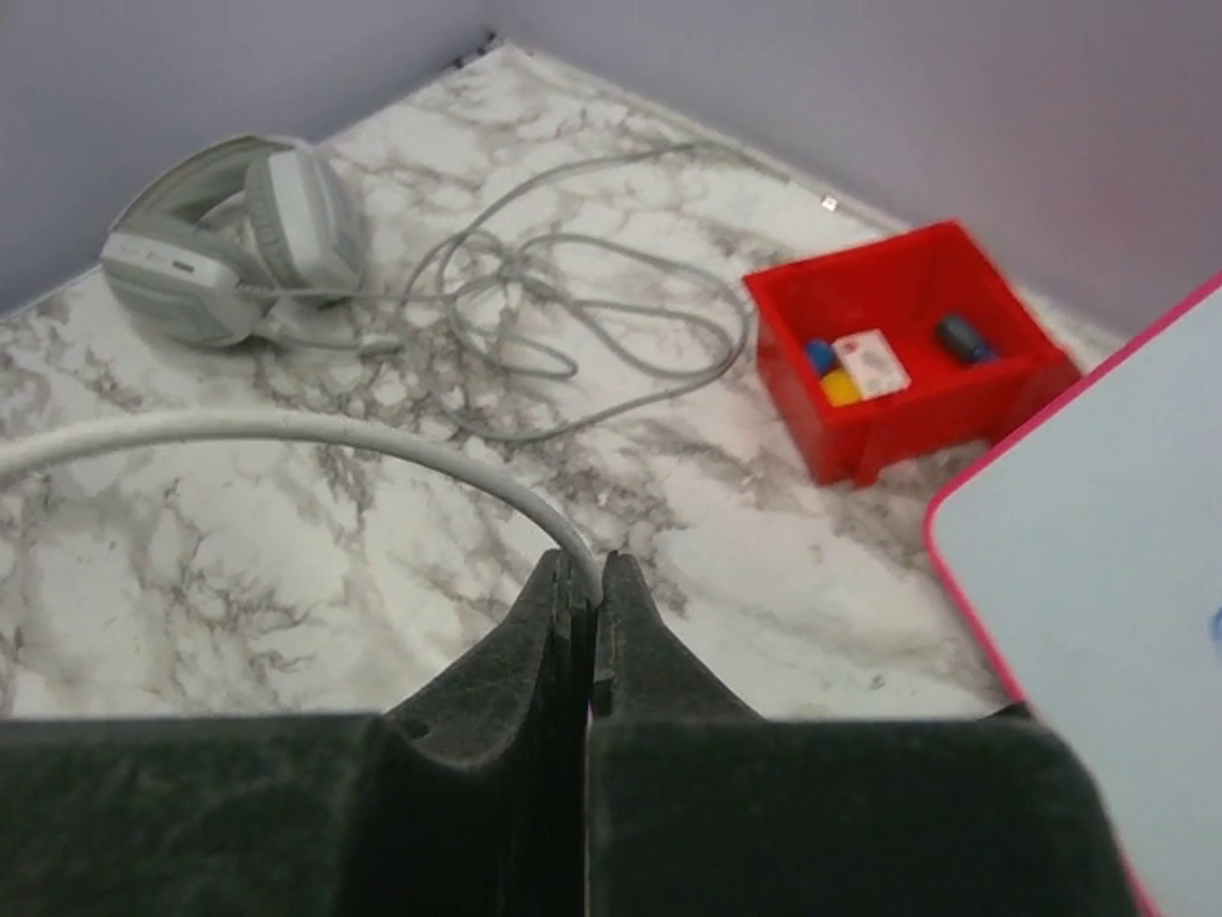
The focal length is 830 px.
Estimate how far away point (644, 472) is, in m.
0.51
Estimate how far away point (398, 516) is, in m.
0.50
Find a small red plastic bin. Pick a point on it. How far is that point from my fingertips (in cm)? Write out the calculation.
Where the fingertips would meet: pixel (597, 569), depth ≈ 14.9 cm
Small red plastic bin: pixel (917, 277), depth ≈ 52.1 cm
Forward = object depth − fingertip depth = 52.1 − 14.9 = 37.2 cm
Right of the fingertips ≈ 18.8 cm
Down from the fingertips ≈ -13.6 cm
Total distance = √(forward² + right² + down²) = √(37.2² + 18.8² + (-13.6)²) = 43.8 cm
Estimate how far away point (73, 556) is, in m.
0.51
